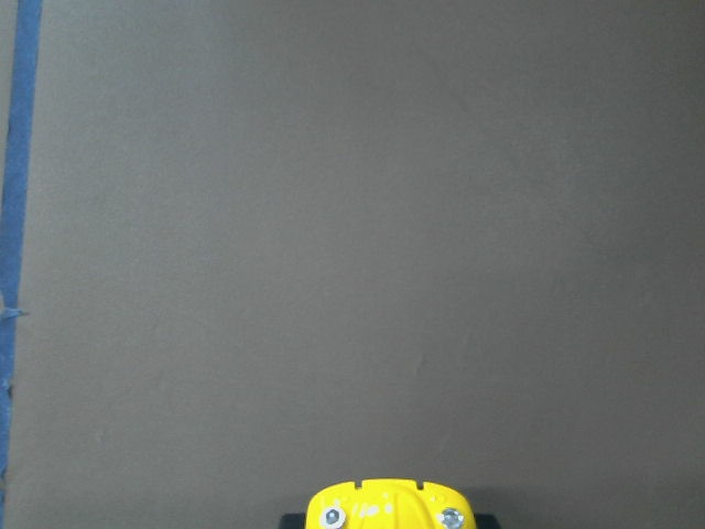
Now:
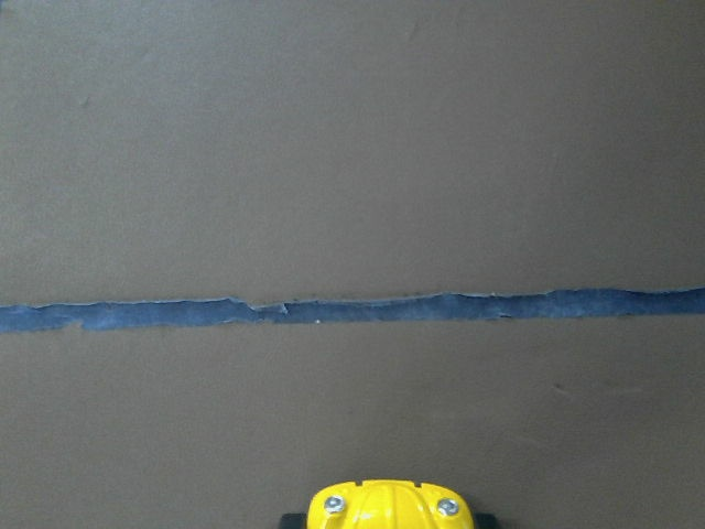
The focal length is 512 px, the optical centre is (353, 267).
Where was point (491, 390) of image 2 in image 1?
out of view
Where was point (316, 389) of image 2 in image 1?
out of view
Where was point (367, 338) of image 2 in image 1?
out of view
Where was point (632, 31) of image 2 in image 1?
[635, 362]
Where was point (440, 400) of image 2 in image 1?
out of view
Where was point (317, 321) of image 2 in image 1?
out of view
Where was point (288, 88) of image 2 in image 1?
[298, 419]
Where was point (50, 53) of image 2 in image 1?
[67, 372]
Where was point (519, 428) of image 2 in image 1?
out of view
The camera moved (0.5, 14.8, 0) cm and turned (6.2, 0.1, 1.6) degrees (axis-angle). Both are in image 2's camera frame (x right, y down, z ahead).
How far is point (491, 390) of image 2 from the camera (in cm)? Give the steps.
Match in image 1: out of view, so can't triangulate
Depth ≈ 16.8 cm
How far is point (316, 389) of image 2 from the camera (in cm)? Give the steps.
Match in image 1: out of view, so can't triangulate
Depth ≈ 16.8 cm
